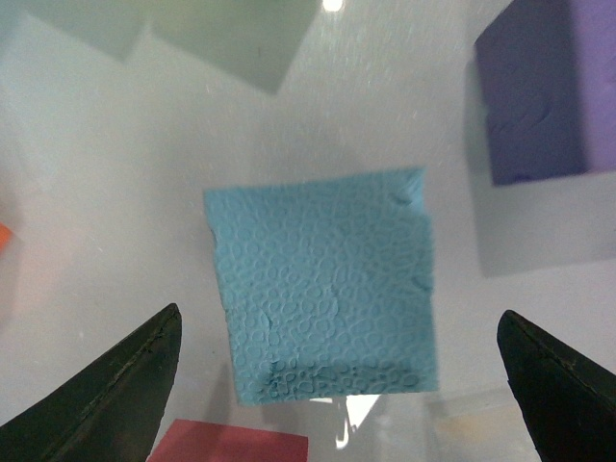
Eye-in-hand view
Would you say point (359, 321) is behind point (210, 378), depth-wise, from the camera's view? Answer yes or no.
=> No.
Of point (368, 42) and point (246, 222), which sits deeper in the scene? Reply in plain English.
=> Point (368, 42), by depth.
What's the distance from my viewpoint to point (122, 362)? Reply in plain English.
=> I'd estimate 75 mm.
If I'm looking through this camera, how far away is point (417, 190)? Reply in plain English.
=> It's about 108 mm away.
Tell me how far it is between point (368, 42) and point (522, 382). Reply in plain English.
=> Estimated: 149 mm.
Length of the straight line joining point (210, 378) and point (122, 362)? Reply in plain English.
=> Roughly 109 mm in a straight line.
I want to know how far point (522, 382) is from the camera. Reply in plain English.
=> That's 90 mm.
